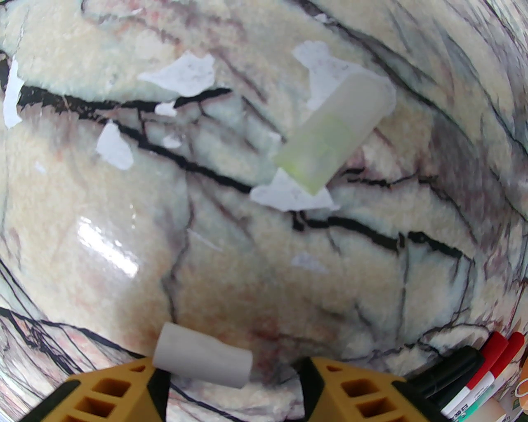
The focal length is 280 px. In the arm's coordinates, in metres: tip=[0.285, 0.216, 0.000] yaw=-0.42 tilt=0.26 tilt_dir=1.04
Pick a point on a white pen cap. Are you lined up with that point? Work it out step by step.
White pen cap: pixel (202, 360)
Where the gripper would land: (244, 351)
Offset right in the picture ≈ -0.013 m
Offset up in the picture ≈ 0.005 m (measured parallel to the ground, though from here the point appears below the landing spot)
Picture right, in the arm's axes = (cos(yaw), sin(yaw)) = (cos(-0.42), sin(-0.42)) = (0.913, -0.408)
Picture up, in the arm's axes = (-sin(yaw), cos(yaw)) = (0.408, 0.913)
Move = offset right * picture right + offset up * picture up = -0.013 * (0.913, -0.408) + 0.005 * (0.408, 0.913) = (-0.010, 0.010) m
New position = tip + move = (0.285, 0.216) + (-0.010, 0.010) = (0.275, 0.226) m
Length of the move = sqrt((-0.010)^2 + 0.010^2) = 0.014 m
Lined up (within 0.02 m)? 0.014 < 0.02, so yes
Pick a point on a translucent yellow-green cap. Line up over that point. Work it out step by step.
Translucent yellow-green cap: pixel (334, 135)
Where the gripper would land: (244, 351)
Offset right in the picture ≈ 0.026 m
Offset up in the picture ≈ 0.073 m
Picture right, in the arm's axes = (cos(yaw), sin(yaw)) = (cos(-0.42), sin(-0.42)) = (0.913, -0.408)
Picture up, in the arm's axes = (-sin(yaw), cos(yaw)) = (0.408, 0.913)
Move = offset right * picture right + offset up * picture up = 0.026 * (0.913, -0.408) + 0.073 * (0.408, 0.913) = (0.054, 0.056) m
New position = tip + move = (0.285, 0.216) + (0.054, 0.056) = (0.339, 0.272) m
Length of the move = sqrt(0.054^2 + 0.056^2) = 0.078 m
Lined up before moving (within 0.02 m)? 0.078 >= 0.02, so no
